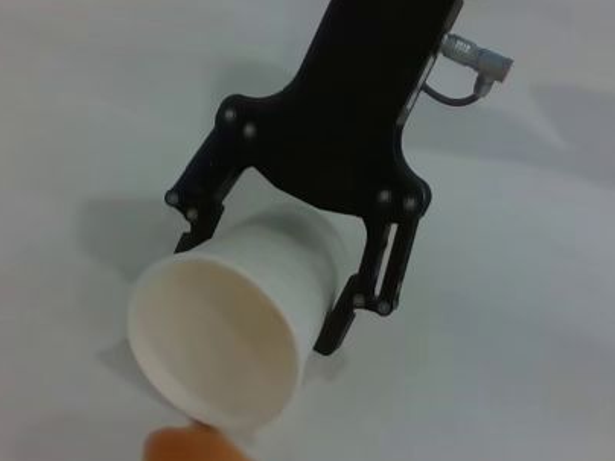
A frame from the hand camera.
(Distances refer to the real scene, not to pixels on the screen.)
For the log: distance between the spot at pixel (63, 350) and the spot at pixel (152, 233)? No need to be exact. 9 cm
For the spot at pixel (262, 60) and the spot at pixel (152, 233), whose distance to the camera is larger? the spot at pixel (262, 60)
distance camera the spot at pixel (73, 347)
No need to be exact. 37 cm
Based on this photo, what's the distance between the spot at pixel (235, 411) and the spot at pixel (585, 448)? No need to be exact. 15 cm
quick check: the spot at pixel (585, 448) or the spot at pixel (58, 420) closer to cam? the spot at pixel (58, 420)
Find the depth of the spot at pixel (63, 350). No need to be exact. 37 cm
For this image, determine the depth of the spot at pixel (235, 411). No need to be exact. 35 cm
